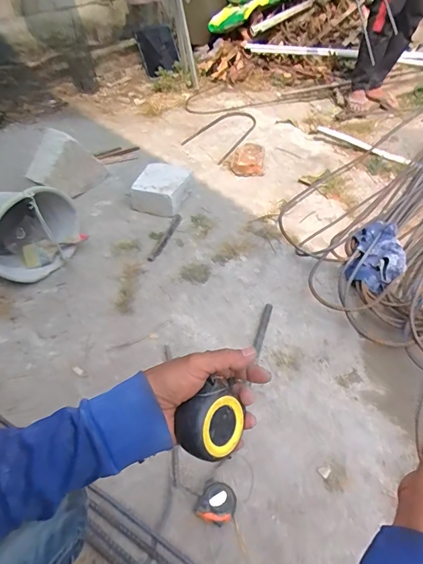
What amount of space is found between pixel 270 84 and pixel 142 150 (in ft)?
2.799

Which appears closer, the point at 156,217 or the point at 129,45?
the point at 156,217

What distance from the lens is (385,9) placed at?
1.430 m

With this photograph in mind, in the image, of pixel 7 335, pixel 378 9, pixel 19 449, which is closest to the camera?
pixel 19 449

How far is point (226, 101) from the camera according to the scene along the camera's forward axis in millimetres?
1836

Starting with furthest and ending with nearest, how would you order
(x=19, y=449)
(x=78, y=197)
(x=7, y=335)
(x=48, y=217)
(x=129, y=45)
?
(x=129, y=45) → (x=78, y=197) → (x=48, y=217) → (x=7, y=335) → (x=19, y=449)

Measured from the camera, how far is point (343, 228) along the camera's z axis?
1.279 m

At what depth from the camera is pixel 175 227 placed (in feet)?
4.023

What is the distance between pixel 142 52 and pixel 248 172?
0.994 m

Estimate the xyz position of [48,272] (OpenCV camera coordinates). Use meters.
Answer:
(-0.456, -0.026, 1.063)

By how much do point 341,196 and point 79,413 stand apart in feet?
4.141

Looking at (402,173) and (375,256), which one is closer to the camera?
(375,256)

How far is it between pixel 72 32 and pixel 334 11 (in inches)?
55.24

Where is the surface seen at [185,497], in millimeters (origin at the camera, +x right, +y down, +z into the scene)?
(-49, 410, 731)

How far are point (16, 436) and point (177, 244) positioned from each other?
35.36 inches

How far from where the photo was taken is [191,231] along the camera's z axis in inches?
48.34

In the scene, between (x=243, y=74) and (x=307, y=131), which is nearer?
(x=307, y=131)

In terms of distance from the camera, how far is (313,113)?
178.5cm

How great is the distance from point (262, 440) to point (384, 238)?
67.6 centimetres

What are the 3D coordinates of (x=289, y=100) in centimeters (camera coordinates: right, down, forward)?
(38.4, -89.2, 186.6)

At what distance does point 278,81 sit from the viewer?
1927mm

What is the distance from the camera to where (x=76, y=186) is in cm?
131.6

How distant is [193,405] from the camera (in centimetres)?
36.1
